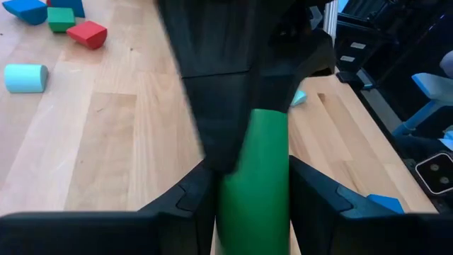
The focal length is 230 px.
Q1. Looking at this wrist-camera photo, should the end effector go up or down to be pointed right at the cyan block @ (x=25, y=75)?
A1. up

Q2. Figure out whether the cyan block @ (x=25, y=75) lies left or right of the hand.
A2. left

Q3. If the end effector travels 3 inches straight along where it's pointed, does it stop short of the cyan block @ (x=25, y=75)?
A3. yes

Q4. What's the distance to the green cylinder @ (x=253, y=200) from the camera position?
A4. 3.2 inches

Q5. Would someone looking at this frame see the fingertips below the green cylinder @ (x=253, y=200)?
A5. no

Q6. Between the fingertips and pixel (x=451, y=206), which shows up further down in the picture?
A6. pixel (x=451, y=206)

